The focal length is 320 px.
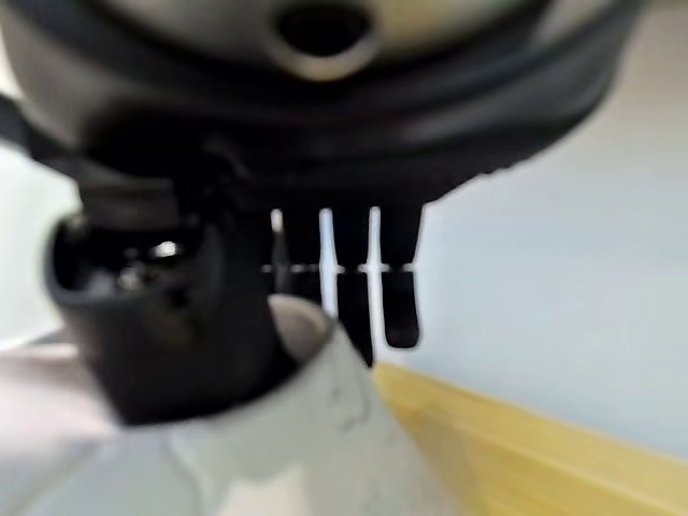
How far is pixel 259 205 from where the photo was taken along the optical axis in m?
0.066

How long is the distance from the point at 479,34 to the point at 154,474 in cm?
7.9

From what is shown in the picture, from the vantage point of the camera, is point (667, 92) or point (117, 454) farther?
point (667, 92)

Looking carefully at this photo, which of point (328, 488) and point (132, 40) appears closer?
point (132, 40)

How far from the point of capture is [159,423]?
64 millimetres

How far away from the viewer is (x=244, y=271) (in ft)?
0.213

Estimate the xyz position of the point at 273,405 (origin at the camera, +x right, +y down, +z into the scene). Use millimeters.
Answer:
(-13, 26, 62)

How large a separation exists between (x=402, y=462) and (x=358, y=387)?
29mm

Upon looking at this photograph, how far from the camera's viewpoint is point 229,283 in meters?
0.062

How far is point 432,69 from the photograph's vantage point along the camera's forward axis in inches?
1.73

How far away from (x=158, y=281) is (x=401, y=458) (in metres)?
0.077

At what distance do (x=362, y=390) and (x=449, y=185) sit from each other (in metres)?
0.052

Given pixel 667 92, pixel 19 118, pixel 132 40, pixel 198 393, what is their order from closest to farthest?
pixel 132 40
pixel 198 393
pixel 19 118
pixel 667 92

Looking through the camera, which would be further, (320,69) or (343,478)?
(343,478)

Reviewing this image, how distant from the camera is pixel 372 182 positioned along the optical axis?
6.0 cm

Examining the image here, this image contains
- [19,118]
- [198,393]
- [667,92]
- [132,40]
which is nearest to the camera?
[132,40]

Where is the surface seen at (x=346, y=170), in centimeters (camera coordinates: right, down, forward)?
(0.1, -1.7, 5.6)

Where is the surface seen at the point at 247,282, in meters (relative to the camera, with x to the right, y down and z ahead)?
(-0.019, 0.003, 0.066)

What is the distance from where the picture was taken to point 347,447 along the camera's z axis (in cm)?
7.2

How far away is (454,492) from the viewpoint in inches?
5.95

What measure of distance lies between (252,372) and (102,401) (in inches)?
1.07

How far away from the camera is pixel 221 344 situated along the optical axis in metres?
0.061
